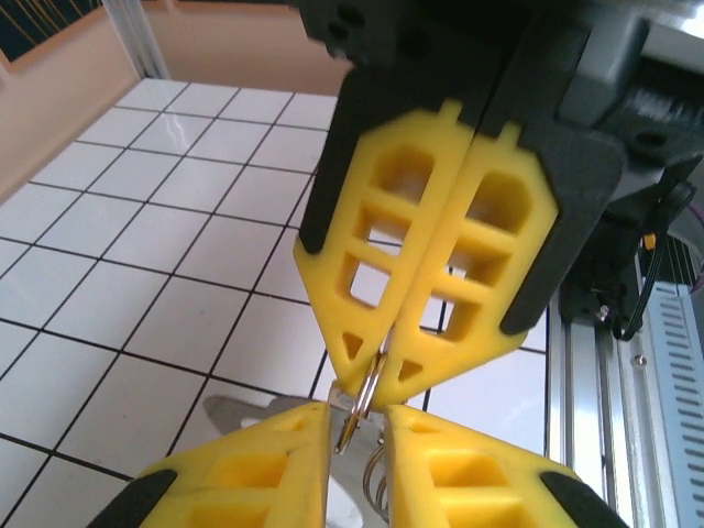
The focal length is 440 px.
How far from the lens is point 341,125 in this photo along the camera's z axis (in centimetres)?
8.4

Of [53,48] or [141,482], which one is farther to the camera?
[53,48]

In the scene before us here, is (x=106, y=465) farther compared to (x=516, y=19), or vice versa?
(x=106, y=465)

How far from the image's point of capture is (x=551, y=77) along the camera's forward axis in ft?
0.245

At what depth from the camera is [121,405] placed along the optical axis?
394 millimetres

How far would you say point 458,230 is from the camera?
0.278ft

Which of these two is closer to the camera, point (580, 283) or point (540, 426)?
point (540, 426)

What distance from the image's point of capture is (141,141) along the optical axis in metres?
0.660

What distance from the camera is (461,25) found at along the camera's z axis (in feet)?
0.264

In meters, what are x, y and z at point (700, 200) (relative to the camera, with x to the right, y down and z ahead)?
(0.412, -0.077, 0.506)

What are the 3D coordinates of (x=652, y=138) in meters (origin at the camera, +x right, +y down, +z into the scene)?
(0.070, -0.030, 0.100)

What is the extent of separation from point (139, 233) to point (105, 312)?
115 mm

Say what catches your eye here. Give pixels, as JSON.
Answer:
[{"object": "keyring", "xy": [373, 387]}]

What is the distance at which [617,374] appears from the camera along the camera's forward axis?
0.382m

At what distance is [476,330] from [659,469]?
35.4 cm

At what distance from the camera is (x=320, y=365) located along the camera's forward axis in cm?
40.7

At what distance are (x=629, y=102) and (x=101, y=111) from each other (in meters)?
0.842

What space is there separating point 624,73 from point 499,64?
0.021m
